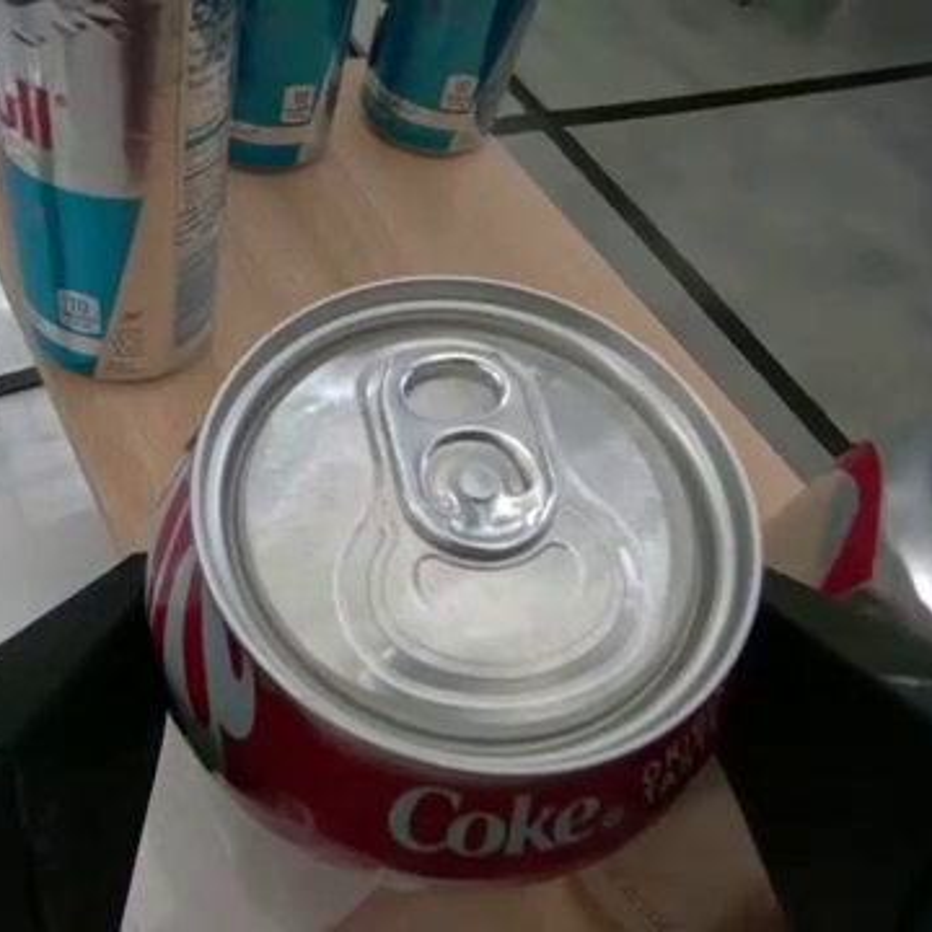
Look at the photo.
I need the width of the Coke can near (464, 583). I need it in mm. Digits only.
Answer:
58
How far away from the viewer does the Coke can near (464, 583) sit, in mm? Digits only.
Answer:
79
